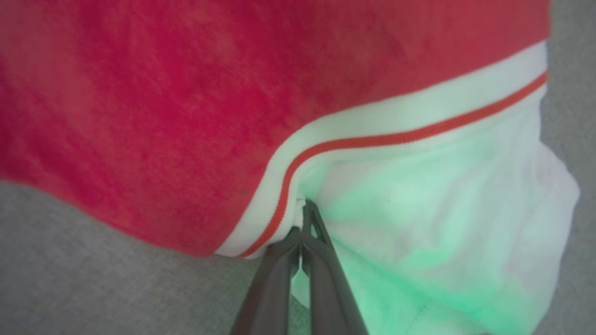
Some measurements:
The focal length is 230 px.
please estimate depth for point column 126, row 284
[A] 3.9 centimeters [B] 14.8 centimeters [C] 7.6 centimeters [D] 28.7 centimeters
C
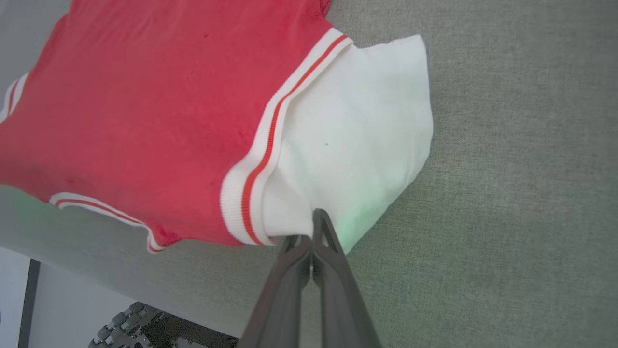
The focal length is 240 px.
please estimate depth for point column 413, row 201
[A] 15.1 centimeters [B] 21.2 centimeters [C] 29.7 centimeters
A
